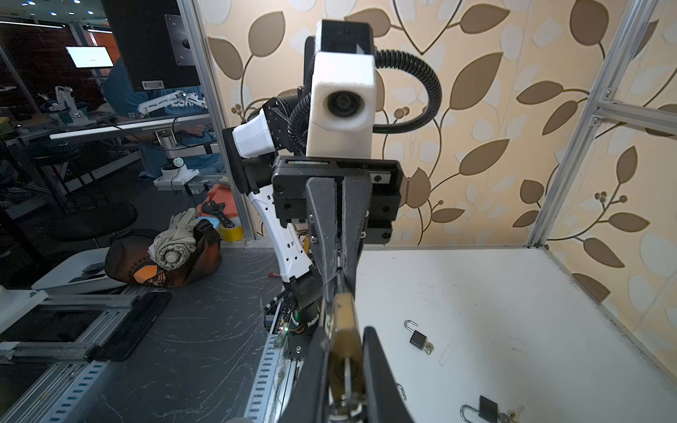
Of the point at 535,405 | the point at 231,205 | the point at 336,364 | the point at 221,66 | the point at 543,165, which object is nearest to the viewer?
the point at 336,364

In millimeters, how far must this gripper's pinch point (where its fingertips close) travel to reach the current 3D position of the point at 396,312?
568

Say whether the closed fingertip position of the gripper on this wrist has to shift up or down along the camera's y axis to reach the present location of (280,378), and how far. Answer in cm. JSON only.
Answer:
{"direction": "down", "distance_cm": 28.1}

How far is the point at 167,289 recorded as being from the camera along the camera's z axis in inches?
26.78

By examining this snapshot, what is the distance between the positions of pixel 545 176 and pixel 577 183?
7.8 cm

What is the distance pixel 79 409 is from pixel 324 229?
680 millimetres

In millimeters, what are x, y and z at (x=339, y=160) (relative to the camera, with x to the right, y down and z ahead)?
(-6, -32, 178)

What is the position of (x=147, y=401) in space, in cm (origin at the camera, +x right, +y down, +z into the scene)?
(-38.9, 35.5, 46.0)

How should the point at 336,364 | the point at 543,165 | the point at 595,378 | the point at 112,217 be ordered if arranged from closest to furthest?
the point at 336,364 < the point at 595,378 < the point at 543,165 < the point at 112,217

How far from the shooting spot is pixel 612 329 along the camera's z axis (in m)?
0.560

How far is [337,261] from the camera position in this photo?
0.472ft

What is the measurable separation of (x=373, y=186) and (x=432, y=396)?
0.466 metres

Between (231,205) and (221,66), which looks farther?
(231,205)

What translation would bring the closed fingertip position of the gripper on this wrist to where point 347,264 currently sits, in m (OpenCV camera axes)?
(0.001, -0.018, 0.047)

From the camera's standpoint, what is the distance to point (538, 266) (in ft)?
2.397

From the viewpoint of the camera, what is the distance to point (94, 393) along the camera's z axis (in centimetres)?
47.5

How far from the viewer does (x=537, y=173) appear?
2.451 feet

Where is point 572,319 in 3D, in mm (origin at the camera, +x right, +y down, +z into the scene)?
(550, 263, 582)

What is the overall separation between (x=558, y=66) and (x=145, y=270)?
121.6 cm

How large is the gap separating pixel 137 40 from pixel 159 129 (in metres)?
0.210

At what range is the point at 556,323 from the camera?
57.5cm

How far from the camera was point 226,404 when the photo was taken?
1.482 ft

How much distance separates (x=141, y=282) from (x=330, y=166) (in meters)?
0.778

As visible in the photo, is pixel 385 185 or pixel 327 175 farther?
pixel 385 185

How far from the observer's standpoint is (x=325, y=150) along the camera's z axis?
0.171 m

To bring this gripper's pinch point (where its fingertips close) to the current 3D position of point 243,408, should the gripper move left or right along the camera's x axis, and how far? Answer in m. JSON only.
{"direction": "left", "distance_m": 0.196}

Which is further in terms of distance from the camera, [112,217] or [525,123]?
[112,217]
